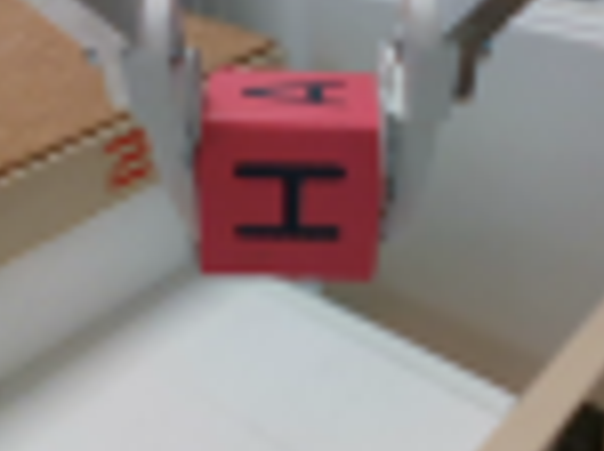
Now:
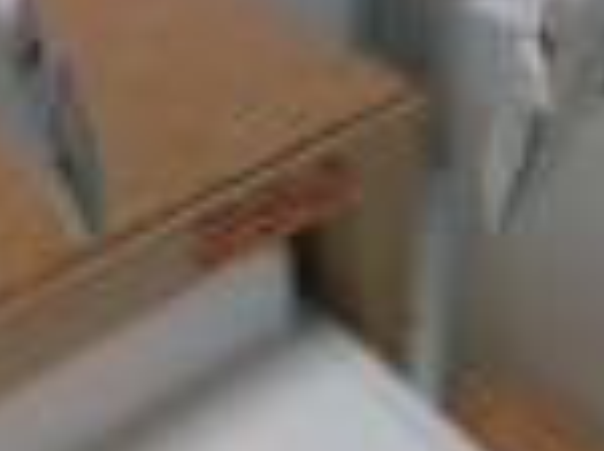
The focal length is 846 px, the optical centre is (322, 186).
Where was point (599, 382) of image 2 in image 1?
[466, 290]
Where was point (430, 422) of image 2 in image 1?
[335, 311]
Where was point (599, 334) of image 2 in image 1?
[462, 245]
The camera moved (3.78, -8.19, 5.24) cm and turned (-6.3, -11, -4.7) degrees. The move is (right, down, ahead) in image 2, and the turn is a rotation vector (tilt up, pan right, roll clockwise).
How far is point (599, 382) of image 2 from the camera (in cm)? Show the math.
Match in image 1: (466, 290)
Lens distortion: small
Corrected for the turn = (466, 290) rotated by (6.3, 11, 4.7) degrees = (633, 218)
Disparity in y = 218 - 382 = -164 px
Pixels from centre = 218 - 186 = 32 px
Depth = (focal length × move down - pixels from centre × move ahead) / disparity = (846 × (-8.19) - 32 × 5.24) / (-164) = (-6928.74 - 167.68) / (-164) = -7096.42 / (-164) = 43.3 cm
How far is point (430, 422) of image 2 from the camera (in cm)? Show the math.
Match in image 1: (335, 311)
Lens distortion: small
Corrected for the turn = (335, 311) rotated by (6.3, 11, 4.7) degrees = (492, 226)
Disparity in y = 226 - 422 = -196 px
Pixels from centre = 226 - 186 = 40 px
Depth = (focal length × move down - pixels from centre × move ahead) / disparity = (846 × (-8.19) - 40 × 5.24) / (-196) = (-6928.74 - 209.6) / (-196) = -7138.34 / (-196) = 36.4 cm
